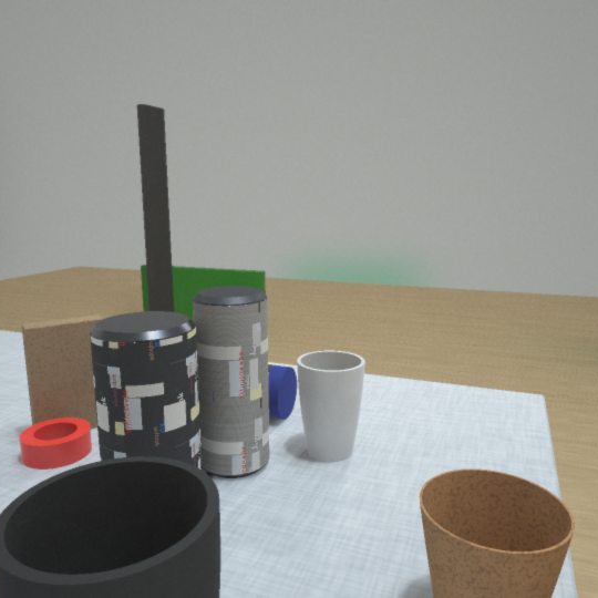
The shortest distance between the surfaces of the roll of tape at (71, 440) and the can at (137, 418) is 1.9 in.
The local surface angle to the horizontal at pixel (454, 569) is 80 deg.
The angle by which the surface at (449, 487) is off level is 81 deg.
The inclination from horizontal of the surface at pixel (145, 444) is 90 deg.
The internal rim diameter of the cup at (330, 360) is 1.9 in.
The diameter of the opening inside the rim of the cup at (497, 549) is 2.5 in.
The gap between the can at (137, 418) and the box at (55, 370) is 3.8 in.
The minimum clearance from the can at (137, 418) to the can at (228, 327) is 0.2 in.
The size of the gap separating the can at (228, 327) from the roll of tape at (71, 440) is 3.6 in.
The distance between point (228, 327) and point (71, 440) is 6.3 in.
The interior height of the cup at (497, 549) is 2.2 in.
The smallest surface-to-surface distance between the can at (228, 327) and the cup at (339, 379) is 0.9 in.
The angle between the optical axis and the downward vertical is 79 deg.
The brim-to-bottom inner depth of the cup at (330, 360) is 2.9 in.
